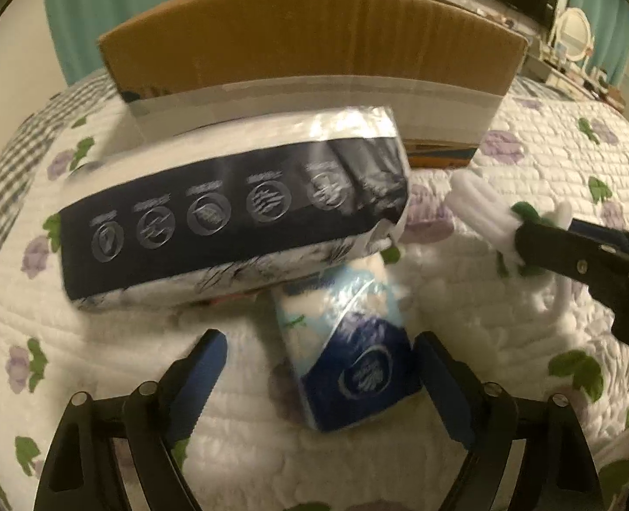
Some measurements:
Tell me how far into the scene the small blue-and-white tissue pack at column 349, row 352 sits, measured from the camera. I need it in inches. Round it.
4 inches
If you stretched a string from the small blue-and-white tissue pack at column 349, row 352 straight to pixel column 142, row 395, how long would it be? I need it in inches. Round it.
3 inches
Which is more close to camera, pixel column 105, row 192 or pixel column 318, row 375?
pixel column 105, row 192
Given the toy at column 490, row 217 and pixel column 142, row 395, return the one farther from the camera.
the toy at column 490, row 217
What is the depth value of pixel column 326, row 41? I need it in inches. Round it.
3 inches
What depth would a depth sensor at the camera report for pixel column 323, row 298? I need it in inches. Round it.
4 inches
